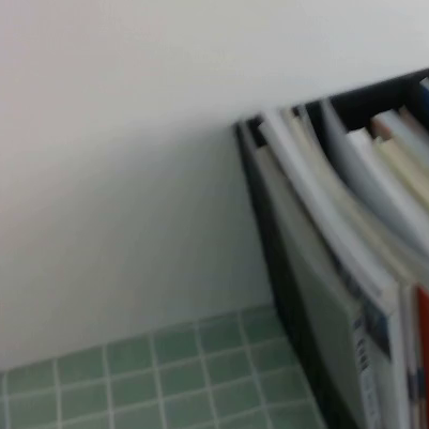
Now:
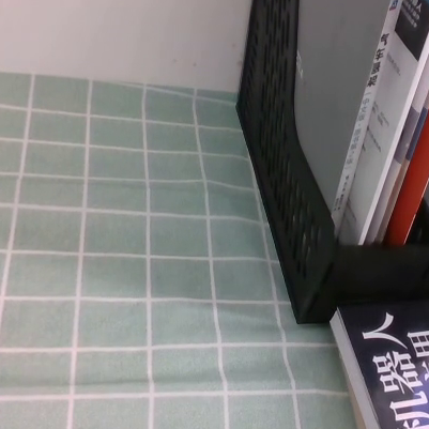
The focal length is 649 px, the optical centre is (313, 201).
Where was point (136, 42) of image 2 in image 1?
[180, 293]
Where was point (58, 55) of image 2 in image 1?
[120, 322]
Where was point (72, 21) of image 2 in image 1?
[124, 297]
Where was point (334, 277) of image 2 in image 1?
out of view
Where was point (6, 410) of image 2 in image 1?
out of view
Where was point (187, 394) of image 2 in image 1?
out of view
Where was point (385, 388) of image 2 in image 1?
out of view
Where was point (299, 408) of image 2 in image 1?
out of view
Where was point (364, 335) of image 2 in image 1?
out of view
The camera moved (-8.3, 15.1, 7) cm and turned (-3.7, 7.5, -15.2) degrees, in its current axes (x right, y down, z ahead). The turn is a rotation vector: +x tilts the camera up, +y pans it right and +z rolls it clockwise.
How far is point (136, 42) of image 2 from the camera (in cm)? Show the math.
Same point in image 1: (180, 293)
Lens distortion: small
Without the rotation = (180, 293) rotated by (3.7, -7.5, 15.2) degrees = (76, 203)
Parallax in y = 203 - 42 = 161 px
Pixels from centre = 203 - 201 = 2 px
Depth = (focal length * move down - pixels from centre * move ahead) / parallax = (649 * 15.1 - 2 * 7) / 161 = (9799.9 - 14) / 161 = 9785.9 / 161 = 60.8 cm
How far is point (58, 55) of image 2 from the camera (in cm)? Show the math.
Same point in image 1: (120, 322)
Lens distortion: small
Without the rotation = (120, 322) rotated by (3.7, -7.5, 15.2) degrees = (5, 216)
Parallax in y = 216 - 55 = 161 px
Pixels from centre = 216 - 201 = 15 px
Depth = (focal length * move down - pixels from centre * move ahead) / parallax = (649 * 15.1 - 15 * 7) / 161 = (9799.9 - 105) / 161 = 9694.9 / 161 = 60.2 cm
